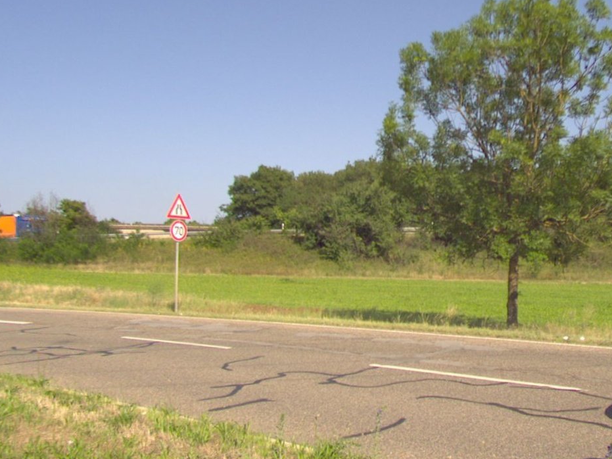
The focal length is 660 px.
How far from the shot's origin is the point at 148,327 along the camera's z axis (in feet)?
50.2

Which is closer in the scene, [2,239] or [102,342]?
[102,342]

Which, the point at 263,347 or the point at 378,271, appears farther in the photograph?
the point at 378,271

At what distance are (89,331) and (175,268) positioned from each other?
4545 cm

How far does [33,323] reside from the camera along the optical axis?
17.2 metres

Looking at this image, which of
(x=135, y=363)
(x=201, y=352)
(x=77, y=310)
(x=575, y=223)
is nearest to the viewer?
(x=135, y=363)

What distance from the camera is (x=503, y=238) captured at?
1588 cm

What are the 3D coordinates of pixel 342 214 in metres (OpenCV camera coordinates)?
(3.57, -1.36, 61.26)

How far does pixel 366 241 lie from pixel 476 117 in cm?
4784

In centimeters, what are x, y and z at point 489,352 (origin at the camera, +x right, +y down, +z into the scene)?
(278, 181, 961)

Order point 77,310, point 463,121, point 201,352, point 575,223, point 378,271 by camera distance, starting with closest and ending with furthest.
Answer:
1. point 201,352
2. point 575,223
3. point 463,121
4. point 77,310
5. point 378,271

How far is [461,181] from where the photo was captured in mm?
13644

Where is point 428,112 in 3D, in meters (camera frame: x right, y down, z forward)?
(2.89, -2.67, 15.26)

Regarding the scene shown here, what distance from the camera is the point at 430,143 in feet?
46.8

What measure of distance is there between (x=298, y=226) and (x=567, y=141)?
48.5m

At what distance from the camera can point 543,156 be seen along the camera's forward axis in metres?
13.4

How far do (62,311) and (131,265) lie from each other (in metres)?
44.0

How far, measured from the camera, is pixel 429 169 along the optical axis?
13648 mm

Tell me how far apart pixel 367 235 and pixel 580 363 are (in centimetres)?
5379

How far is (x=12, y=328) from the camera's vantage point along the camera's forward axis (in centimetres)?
1613

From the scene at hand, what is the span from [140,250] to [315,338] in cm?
6072

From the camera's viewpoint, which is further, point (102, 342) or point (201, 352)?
point (102, 342)

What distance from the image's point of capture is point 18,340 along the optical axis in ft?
43.3
